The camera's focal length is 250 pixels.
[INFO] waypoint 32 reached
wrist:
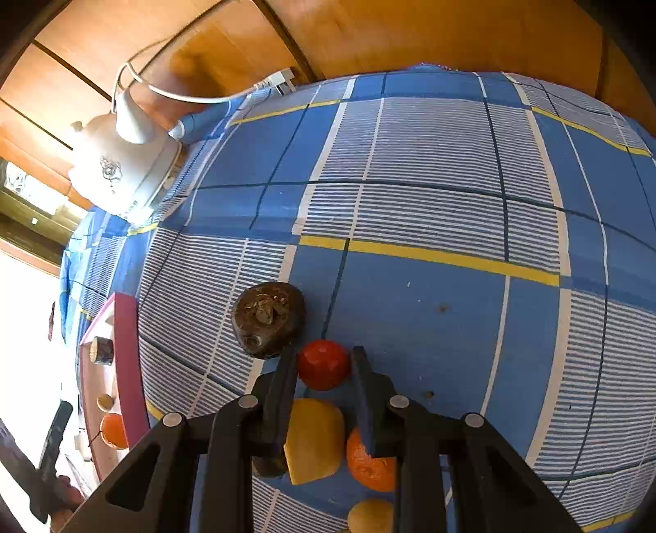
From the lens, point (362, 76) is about 7.8 in away.
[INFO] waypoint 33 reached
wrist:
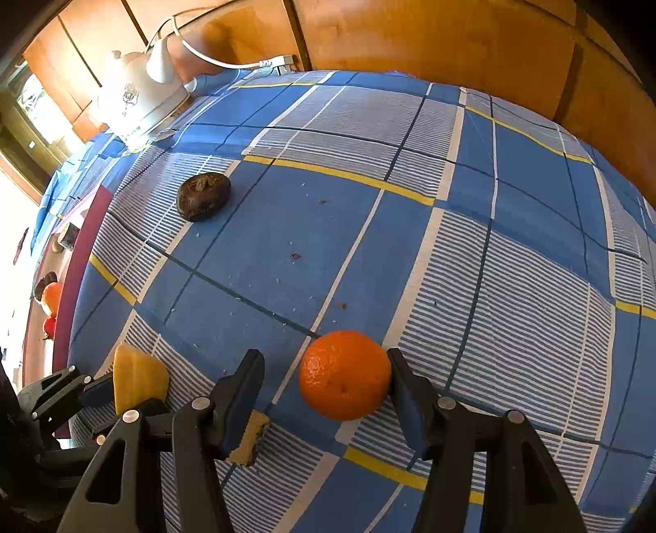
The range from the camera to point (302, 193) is 6.6 in.
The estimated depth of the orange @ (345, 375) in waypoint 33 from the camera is 3.5 in.
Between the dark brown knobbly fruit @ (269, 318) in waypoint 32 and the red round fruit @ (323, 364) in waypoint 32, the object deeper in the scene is the dark brown knobbly fruit.
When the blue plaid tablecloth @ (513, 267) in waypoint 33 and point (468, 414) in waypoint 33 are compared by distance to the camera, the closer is point (468, 414) in waypoint 33.
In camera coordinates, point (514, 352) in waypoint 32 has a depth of 3.8 in.
